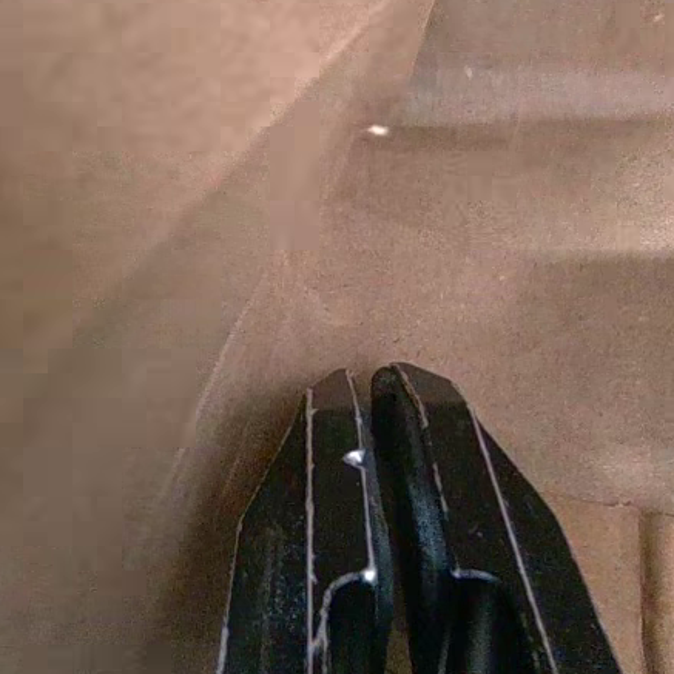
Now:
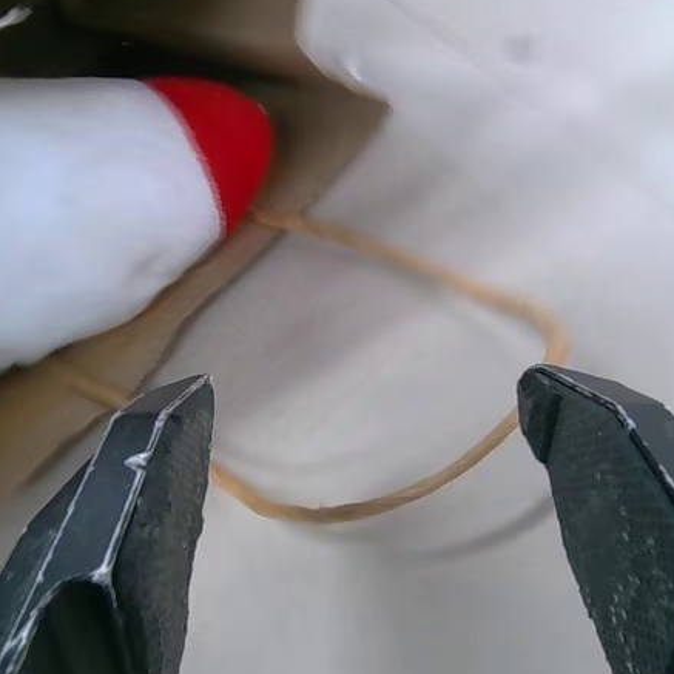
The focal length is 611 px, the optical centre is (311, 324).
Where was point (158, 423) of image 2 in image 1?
on the gripper
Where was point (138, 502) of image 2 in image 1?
on the gripper
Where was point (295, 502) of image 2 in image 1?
out of view
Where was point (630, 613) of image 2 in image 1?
on the gripper
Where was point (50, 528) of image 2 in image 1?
on the gripper
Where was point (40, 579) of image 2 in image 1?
on the gripper
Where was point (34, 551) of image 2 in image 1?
on the gripper
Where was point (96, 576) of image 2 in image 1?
on the gripper
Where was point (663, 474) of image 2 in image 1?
on the gripper
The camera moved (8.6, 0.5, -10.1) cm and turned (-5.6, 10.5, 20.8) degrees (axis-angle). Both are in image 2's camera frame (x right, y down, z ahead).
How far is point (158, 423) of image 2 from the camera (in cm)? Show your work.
In image 1: it moves with the camera, so can't triangulate
Depth ≈ 7.5 cm
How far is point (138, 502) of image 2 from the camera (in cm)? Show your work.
In image 1: it moves with the camera, so can't triangulate
Depth ≈ 6.5 cm
